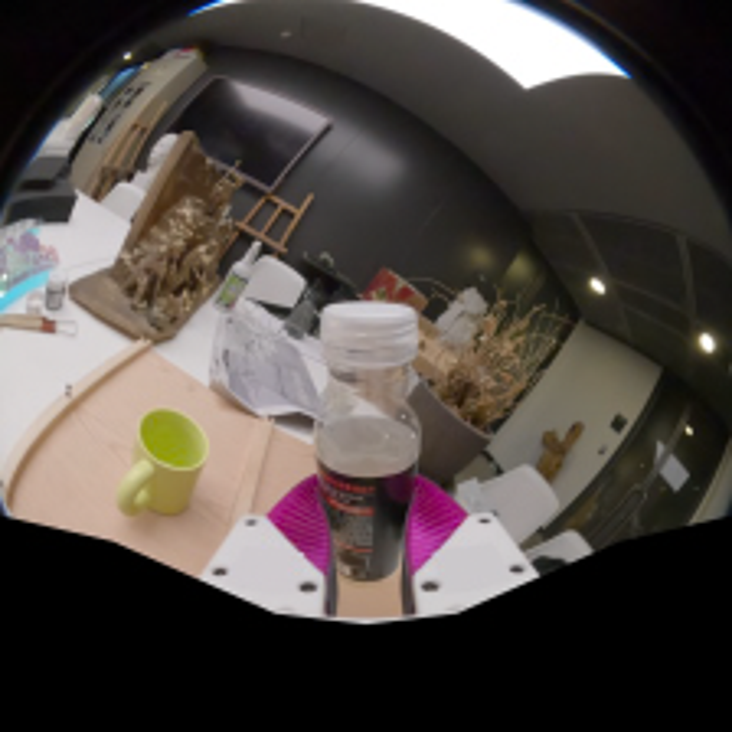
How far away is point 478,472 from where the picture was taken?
3.37m

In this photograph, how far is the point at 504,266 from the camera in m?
2.65

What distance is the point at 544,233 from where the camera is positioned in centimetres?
253.8

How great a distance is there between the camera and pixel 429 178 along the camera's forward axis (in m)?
2.20

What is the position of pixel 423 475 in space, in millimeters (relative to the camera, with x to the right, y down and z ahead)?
(121, 243, 584)

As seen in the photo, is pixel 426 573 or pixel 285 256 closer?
pixel 426 573

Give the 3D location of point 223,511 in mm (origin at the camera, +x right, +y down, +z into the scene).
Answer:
(-175, 178, 280)

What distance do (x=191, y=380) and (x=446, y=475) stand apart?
1.823 feet

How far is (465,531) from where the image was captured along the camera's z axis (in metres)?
0.09

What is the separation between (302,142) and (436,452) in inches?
99.58

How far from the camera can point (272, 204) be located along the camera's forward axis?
207.4 centimetres

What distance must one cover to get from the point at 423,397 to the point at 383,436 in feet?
1.67

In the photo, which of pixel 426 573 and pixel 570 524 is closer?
pixel 426 573

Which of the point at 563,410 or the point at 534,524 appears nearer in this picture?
the point at 534,524

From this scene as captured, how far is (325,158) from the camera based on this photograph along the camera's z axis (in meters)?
1.99

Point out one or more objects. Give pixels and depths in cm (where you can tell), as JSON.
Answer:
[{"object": "green cup", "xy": [165, 462]}, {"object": "bottle", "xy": [367, 442], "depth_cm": 9.7}]

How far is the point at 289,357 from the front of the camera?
760 mm

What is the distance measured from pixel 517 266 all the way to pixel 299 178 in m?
2.63
